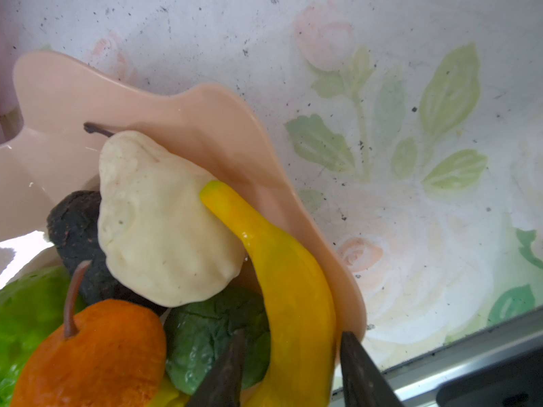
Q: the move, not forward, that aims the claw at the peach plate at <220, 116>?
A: Left 3.0 centimetres, up 7.9 centimetres.
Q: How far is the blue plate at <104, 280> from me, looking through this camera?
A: I don't see any blue plate in this image.
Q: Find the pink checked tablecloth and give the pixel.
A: No pink checked tablecloth in view, so I can't say.
